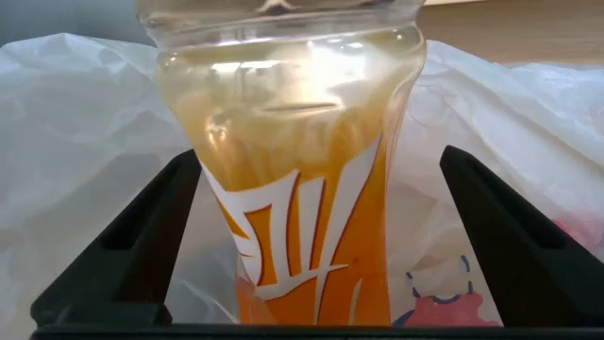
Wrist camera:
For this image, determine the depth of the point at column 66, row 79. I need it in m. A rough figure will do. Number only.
0.08

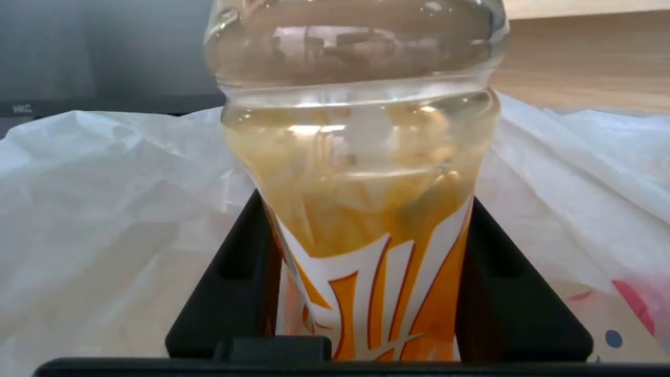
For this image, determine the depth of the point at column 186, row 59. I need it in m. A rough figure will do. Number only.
0.29

